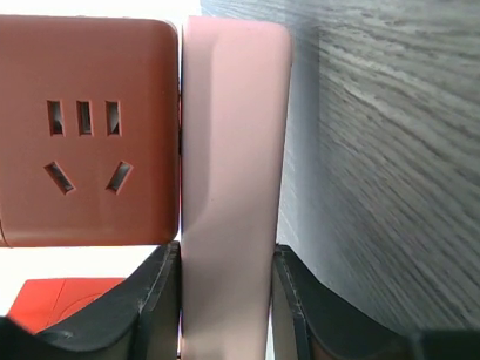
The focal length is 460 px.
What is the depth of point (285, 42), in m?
0.11
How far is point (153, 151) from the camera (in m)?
0.10
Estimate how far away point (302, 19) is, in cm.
12.4
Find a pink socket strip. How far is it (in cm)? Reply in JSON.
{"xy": [237, 60], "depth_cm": 10.7}
